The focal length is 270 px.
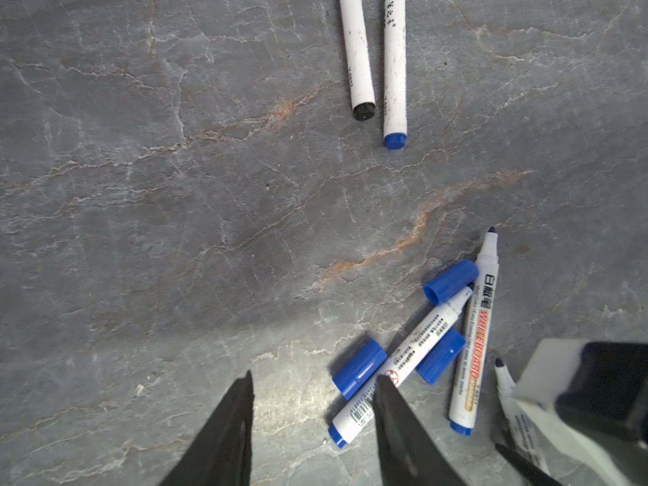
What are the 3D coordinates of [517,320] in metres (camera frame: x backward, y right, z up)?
(-0.203, 0.136, -0.051)

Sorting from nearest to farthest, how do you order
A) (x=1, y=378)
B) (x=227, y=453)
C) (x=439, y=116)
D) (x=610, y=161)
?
(x=227, y=453), (x=1, y=378), (x=439, y=116), (x=610, y=161)

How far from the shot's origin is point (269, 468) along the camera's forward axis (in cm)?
16.2

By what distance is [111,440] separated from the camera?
0.144 meters

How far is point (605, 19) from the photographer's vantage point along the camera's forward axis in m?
0.231

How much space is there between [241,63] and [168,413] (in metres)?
0.198

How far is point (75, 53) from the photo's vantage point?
0.145 metres

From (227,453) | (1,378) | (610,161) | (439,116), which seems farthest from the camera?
(610,161)

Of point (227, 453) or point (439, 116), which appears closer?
point (227, 453)

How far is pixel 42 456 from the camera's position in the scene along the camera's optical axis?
0.136 meters

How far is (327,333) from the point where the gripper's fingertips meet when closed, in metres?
0.078

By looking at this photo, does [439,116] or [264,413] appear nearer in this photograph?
[264,413]

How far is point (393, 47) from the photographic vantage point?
0.176 m

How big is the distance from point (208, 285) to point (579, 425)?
164 millimetres

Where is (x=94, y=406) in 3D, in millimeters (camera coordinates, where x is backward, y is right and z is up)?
(-142, -125, -83)

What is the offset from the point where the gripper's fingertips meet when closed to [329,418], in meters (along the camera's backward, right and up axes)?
(-0.077, 0.010, -0.052)

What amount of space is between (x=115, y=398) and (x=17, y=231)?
0.328ft

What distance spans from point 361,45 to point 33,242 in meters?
0.215

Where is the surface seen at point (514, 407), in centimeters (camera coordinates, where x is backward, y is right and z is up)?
(-19.8, 12.9, -10.5)

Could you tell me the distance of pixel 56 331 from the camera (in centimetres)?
13.9

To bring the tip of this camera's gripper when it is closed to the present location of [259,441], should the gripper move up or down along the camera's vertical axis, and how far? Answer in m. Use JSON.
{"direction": "down", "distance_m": 0.060}

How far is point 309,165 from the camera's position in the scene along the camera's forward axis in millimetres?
173

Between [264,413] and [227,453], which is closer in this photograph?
[227,453]

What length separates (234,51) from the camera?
0.541 feet

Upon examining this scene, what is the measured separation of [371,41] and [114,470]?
0.941 ft

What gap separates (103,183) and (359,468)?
0.221m

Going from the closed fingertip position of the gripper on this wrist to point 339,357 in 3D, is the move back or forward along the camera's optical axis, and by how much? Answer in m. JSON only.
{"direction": "forward", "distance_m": 0.079}
